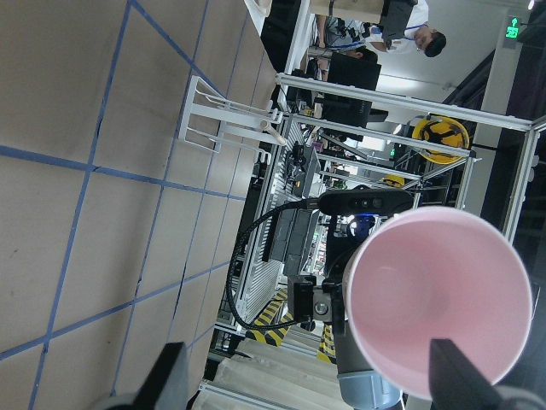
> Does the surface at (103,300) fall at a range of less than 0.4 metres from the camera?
no
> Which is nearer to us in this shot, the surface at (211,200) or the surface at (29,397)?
the surface at (29,397)
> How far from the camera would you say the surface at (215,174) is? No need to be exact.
1.07 metres
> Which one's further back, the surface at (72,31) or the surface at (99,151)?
the surface at (99,151)
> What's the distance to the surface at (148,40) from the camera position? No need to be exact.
0.60 metres
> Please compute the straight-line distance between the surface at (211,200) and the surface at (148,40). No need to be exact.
0.53 metres
